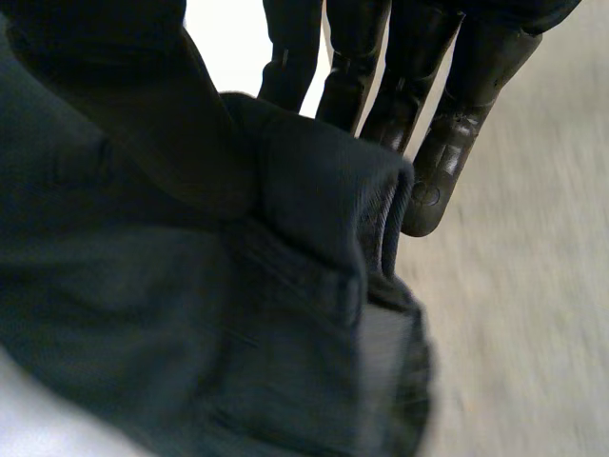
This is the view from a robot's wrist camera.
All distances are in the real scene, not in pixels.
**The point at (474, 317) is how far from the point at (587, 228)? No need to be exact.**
My estimate is 20 cm.

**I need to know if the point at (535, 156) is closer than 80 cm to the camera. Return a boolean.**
True

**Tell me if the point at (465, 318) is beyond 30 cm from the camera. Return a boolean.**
True

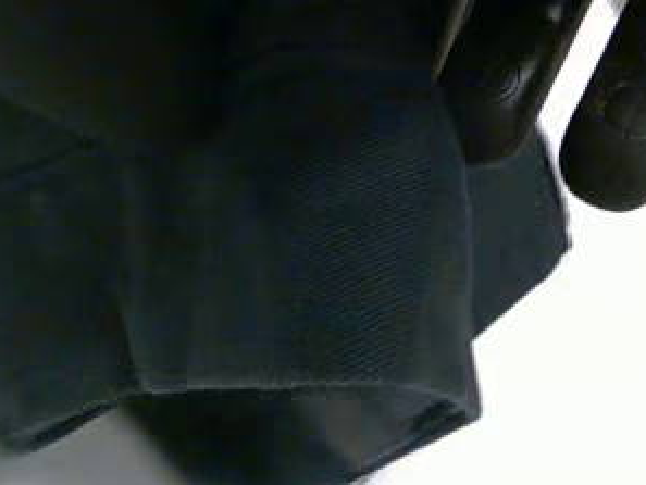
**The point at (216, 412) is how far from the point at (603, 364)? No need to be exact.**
My estimate is 24 cm.

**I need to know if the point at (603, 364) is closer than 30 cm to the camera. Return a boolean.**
False

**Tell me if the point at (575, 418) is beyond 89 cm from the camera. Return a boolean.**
False

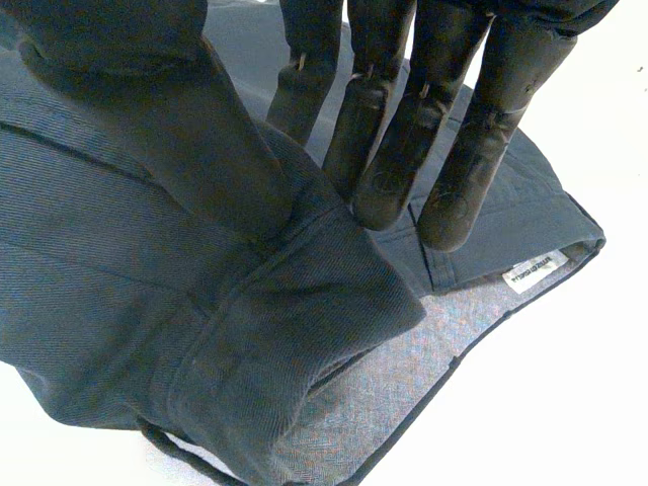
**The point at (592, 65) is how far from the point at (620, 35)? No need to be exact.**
My estimate is 4 cm.

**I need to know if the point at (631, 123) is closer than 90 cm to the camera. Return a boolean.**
True

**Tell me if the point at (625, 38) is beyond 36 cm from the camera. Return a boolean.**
True

